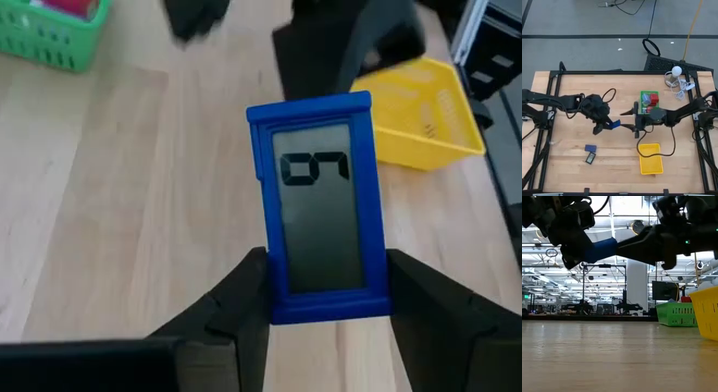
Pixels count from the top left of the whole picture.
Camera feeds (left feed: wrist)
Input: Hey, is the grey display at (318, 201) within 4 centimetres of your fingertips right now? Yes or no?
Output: Yes.
